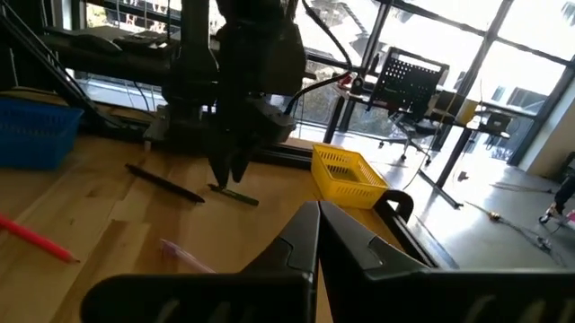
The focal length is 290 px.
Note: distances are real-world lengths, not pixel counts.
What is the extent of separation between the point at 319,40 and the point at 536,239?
9.576 feet

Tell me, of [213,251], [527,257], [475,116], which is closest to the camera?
[213,251]

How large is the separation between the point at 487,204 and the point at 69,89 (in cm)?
364.5

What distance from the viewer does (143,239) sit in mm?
334

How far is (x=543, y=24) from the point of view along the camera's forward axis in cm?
368.2

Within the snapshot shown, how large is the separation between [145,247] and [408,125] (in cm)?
383.9

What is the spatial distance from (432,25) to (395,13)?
0.49 metres

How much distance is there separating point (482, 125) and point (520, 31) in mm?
2087

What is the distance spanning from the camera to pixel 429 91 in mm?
2302

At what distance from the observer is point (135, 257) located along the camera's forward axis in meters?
0.31

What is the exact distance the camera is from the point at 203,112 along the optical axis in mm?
557

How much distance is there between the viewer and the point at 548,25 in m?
3.70

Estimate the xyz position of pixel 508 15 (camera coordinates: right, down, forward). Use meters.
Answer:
(2.663, -1.817, 3.575)

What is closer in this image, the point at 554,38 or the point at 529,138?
the point at 554,38

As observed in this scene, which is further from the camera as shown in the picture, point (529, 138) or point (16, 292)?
point (529, 138)

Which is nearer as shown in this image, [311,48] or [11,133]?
[11,133]

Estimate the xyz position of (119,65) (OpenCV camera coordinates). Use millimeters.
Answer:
(-477, -267, 794)

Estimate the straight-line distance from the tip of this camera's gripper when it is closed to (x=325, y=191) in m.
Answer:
0.41

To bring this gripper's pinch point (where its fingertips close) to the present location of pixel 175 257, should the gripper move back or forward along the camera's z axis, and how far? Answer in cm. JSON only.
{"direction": "forward", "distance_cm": 21.4}

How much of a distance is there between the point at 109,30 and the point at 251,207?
0.89 m

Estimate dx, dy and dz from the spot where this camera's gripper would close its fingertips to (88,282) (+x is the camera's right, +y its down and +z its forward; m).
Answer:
(-0.202, 0.094, 0.161)

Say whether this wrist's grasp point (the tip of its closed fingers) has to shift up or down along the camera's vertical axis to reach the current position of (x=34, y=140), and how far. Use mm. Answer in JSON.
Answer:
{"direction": "up", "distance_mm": 46}

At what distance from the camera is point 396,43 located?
3.47 m

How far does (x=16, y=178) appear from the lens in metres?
0.37

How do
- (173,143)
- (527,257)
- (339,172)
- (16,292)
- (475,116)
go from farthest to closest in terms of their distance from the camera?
(475,116) > (527,257) > (339,172) > (173,143) > (16,292)

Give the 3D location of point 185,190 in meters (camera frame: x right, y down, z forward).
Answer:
(-0.159, 0.042, 0.429)

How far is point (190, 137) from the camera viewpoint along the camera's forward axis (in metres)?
0.54
